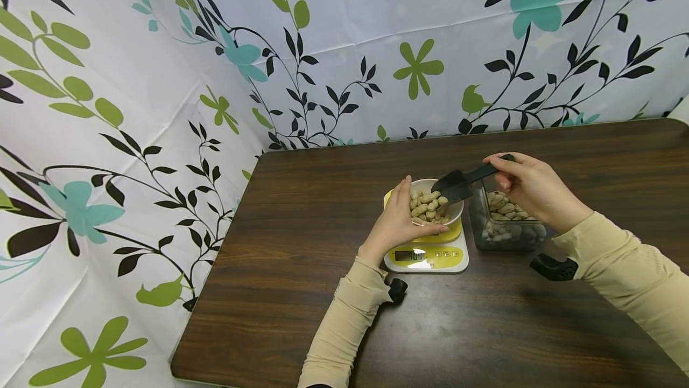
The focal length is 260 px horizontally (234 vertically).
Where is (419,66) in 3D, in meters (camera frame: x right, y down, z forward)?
(0.147, -0.294, 0.541)

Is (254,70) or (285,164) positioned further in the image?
(285,164)

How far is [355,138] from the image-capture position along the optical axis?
2.329 feet

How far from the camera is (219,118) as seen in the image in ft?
2.04

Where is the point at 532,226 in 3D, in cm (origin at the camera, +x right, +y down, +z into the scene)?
(30.3, 6.0, 42.9)

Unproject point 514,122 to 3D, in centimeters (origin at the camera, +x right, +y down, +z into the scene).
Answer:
(40.6, -19.3, 63.8)

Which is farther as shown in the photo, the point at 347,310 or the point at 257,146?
the point at 257,146

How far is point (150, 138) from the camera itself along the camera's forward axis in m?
0.46

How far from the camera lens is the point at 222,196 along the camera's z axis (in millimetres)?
624

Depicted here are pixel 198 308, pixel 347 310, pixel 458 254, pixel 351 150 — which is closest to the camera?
pixel 347 310

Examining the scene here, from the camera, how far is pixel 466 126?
26.05 inches

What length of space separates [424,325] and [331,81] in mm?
555

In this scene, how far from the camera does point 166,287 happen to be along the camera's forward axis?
0.48m

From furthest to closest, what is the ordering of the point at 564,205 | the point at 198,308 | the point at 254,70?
1. the point at 254,70
2. the point at 198,308
3. the point at 564,205

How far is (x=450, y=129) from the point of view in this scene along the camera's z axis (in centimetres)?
66.9

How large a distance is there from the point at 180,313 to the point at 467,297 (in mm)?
528

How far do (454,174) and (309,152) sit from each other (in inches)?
17.91

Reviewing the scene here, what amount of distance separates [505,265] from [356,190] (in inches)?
13.60

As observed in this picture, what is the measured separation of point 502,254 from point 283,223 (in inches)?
17.83

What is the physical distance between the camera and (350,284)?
38.5 cm

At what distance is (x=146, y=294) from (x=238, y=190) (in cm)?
31.2

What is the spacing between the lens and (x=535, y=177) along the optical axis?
32.7 cm

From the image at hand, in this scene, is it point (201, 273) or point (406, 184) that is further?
point (201, 273)
